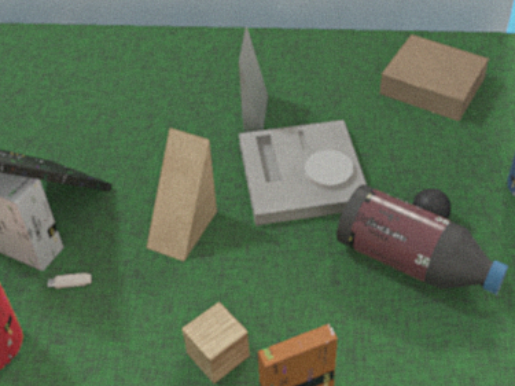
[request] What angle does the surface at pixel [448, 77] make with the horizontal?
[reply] 0 degrees
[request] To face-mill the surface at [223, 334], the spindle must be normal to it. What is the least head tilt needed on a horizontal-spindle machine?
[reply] 90 degrees
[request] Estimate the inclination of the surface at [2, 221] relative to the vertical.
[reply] 0 degrees
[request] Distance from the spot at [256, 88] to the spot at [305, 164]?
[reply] 127 millimetres
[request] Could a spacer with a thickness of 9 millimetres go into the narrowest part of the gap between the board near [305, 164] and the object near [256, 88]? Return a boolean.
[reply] true
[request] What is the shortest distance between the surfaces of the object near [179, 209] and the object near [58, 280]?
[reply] 64 millimetres
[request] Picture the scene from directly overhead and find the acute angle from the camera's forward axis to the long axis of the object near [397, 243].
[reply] 55 degrees
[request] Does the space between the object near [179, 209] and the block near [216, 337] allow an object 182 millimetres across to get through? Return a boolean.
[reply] false
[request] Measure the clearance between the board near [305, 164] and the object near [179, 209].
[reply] 40 millimetres
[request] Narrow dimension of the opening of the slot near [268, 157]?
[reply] 18 millimetres
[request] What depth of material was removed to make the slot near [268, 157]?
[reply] 13 millimetres
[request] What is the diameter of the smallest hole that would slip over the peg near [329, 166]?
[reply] 55 millimetres
